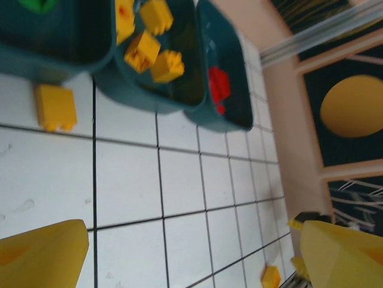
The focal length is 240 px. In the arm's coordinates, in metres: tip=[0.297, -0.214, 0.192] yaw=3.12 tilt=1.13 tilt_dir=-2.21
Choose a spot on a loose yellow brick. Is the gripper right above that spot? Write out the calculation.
Loose yellow brick: at (55, 107)
Where the gripper would land: (26, 233)
Error right in the image: about -0.007 m, after correcting for the viewing angle (in raw pixels, the point is right of the landing spot)
Error up in the image: about 0.117 m
Image right, in the arm's axes = (cos(yaw), sin(yaw)) = (cos(3.12), sin(3.12)) = (-1.000, 0.022)
Image up, in the arm's axes = (-sin(yaw), cos(yaw)) = (-0.022, -1.000)
Move = error right * image right + error up * image up = -0.007 * (-1.000, 0.022) + 0.117 * (-0.022, -1.000) = (0.004, -0.117) m
Target = tip + move = (0.297, -0.214) + (0.004, -0.117) = (0.301, -0.331) m
Length of the move = sqrt(0.004^2 + (-0.117)^2) = 0.117 m
Lined up (within 0.02 m)? 0.117 >= 0.02, so no
